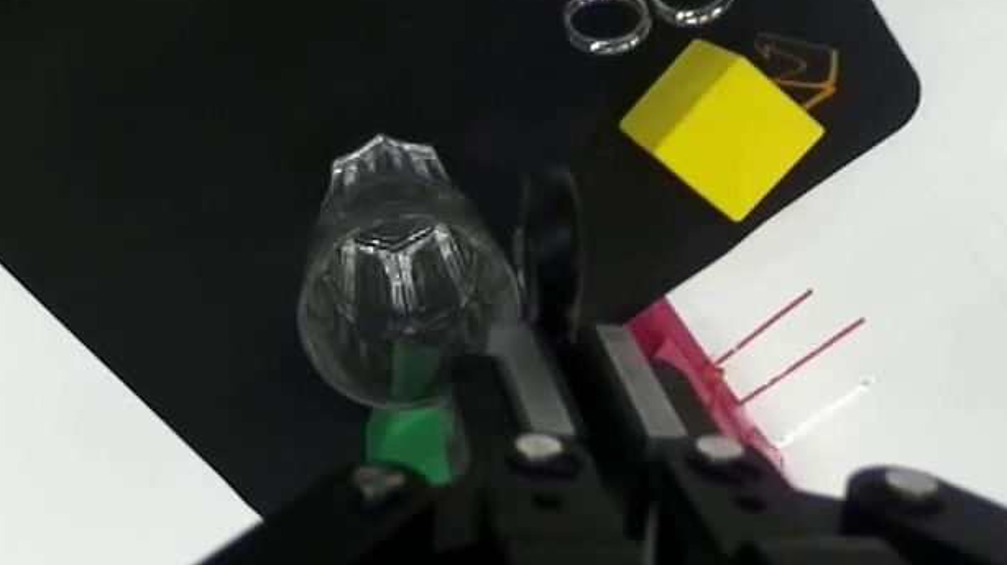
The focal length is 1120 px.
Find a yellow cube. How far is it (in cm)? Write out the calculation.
Pixel: (713, 122)
Opposite edges: (664, 74), (779, 180)
Span in the image = sqrt((779 - 664)^2 + (180 - 74)^2) = 156 px
True span ≈ 6.4 cm
Depth = focal length * true span / span in the image = 1120 * 6.4 / 156 = 45.9 cm
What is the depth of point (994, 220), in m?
0.521
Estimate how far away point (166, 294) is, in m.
0.524
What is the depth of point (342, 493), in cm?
11.9
